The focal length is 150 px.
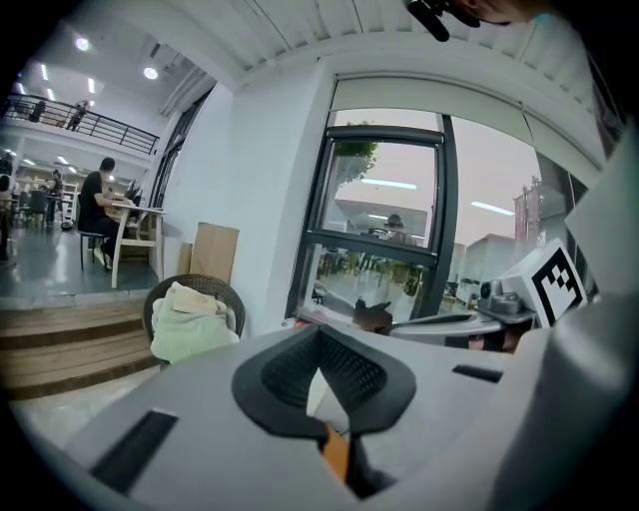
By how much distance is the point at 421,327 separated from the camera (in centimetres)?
11.1

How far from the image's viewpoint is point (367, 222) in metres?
0.96

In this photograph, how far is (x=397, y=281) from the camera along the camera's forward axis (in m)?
1.10

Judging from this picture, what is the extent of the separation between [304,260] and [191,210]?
4.408ft

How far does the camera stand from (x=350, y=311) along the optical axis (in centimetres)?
126.3

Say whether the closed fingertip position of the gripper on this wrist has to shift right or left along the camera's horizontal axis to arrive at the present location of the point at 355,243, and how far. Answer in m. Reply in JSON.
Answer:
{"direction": "right", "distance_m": 0.235}

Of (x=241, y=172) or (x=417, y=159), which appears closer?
(x=417, y=159)

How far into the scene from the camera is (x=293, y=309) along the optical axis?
3.715 ft

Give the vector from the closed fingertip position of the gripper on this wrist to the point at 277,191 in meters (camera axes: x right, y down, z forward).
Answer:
(-0.250, -0.420, 0.724)

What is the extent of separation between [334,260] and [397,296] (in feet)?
1.96

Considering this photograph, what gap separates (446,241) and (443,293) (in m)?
0.32

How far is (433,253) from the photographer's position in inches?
30.35

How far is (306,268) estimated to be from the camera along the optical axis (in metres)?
1.21

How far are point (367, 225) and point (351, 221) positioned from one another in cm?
11.2

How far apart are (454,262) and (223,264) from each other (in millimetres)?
1547

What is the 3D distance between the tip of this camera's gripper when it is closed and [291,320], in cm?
108.6

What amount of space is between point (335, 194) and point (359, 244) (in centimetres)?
41.0

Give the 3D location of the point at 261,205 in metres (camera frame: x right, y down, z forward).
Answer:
(-0.354, -0.300, 0.879)

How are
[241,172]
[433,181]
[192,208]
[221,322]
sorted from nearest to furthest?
1. [221,322]
2. [433,181]
3. [241,172]
4. [192,208]

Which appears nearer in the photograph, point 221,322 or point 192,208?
point 221,322

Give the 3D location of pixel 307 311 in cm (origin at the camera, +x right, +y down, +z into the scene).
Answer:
(-9.4, 48.6, 120.1)

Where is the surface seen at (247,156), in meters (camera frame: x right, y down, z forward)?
(-0.539, -0.738, 0.966)

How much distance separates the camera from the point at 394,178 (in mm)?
896

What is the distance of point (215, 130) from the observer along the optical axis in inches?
48.98

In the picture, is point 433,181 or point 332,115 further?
point 332,115

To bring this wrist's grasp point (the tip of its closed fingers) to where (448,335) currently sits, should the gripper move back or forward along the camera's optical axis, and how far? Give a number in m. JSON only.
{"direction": "back", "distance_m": 0.023}

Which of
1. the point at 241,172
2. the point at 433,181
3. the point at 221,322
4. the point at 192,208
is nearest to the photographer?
the point at 221,322
